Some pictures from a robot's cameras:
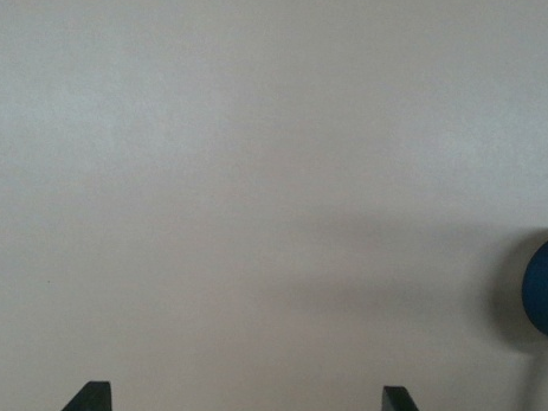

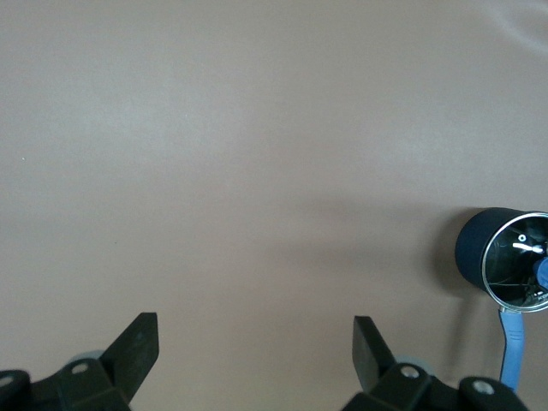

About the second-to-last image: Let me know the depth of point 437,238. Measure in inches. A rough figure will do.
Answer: about 24 inches
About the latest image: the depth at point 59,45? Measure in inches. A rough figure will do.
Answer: about 21 inches
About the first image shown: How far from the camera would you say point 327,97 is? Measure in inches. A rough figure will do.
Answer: about 23 inches
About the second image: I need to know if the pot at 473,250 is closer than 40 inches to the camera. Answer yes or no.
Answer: yes
